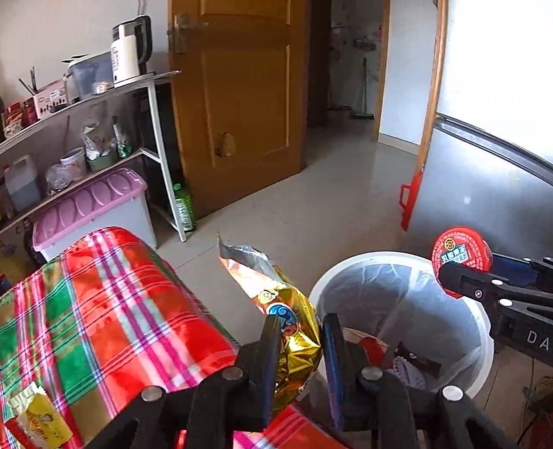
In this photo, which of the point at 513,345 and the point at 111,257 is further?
the point at 111,257

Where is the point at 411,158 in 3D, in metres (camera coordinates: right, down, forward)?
(1.151, -0.607, 2.074)

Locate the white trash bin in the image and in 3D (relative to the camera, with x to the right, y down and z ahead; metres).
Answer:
(485, 336), at (0.251, 0.130, 0.229)

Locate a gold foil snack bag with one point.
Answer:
(287, 314)

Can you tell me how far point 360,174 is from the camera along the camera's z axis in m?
1.73

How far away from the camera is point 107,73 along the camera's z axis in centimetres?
76.6

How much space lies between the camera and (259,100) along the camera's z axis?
1247 mm

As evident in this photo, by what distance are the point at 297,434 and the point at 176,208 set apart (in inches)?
41.92

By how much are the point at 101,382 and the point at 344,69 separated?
348.8cm

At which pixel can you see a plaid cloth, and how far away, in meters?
[109, 301], 0.245 meters

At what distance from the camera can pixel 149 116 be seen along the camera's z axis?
108.3cm

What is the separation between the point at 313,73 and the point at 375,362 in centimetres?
276.9

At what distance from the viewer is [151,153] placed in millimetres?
1012

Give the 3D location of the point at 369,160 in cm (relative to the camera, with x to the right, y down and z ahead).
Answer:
(70.5, -51.1, 195.1)

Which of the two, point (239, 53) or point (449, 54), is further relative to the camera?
point (239, 53)

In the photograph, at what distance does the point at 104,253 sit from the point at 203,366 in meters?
0.23

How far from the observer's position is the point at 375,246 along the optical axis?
1120 mm

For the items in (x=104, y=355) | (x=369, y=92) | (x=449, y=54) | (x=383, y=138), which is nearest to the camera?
(x=104, y=355)

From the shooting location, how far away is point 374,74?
305.3cm

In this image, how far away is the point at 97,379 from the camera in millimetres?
170
